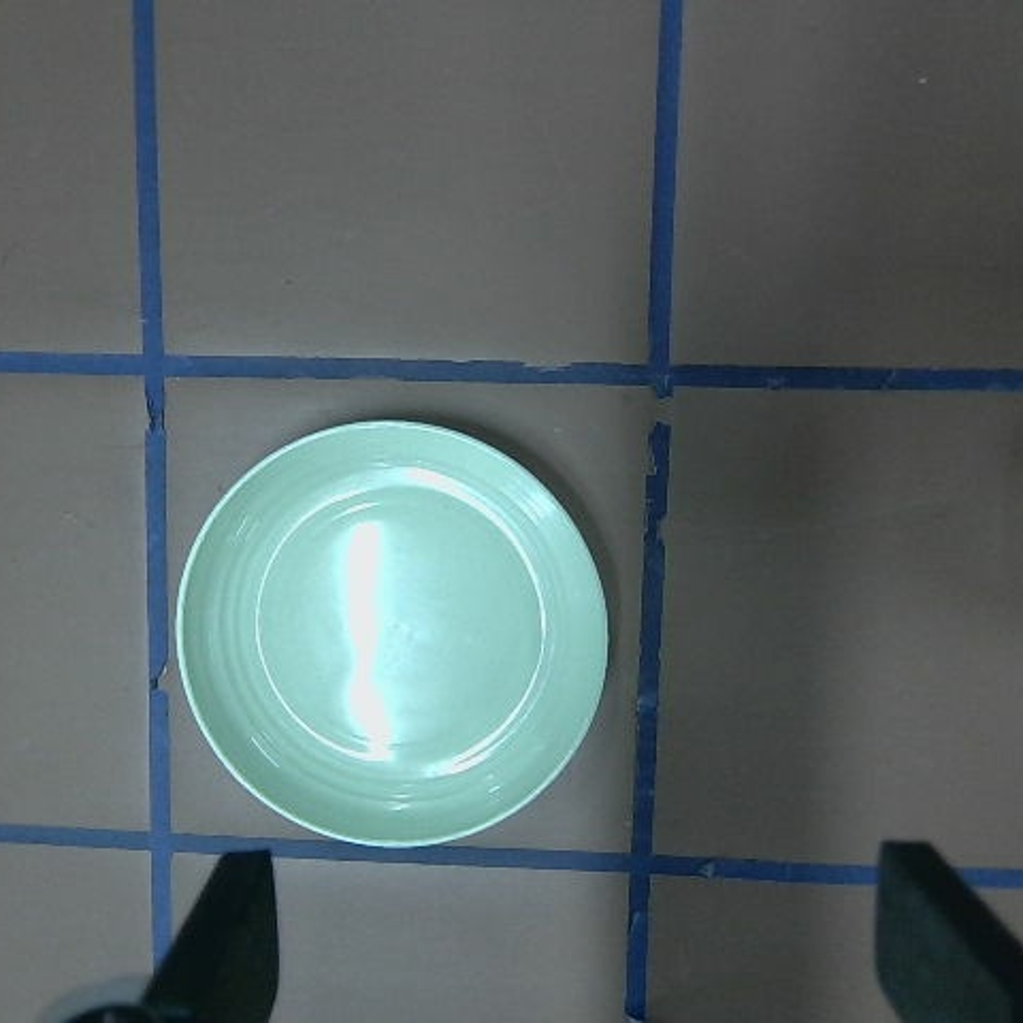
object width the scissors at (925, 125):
not in this picture
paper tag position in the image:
not in frame
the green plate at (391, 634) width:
0.203 m
